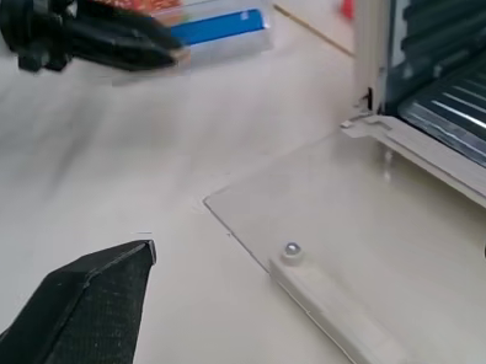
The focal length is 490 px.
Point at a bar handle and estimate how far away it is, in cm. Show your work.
Position in the image: (351, 337)
Edges: (341, 349), (373, 319)
Size in pixels = √((373 - 341)² + (349 - 319)²) = 44 px
True size ≈ 2.3 cm
Depth = focal length × true size / size in pixels = 490 × 2.3 / 44 = 25.6 cm
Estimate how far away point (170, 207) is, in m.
0.347
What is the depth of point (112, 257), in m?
0.084
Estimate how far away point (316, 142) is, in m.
0.392
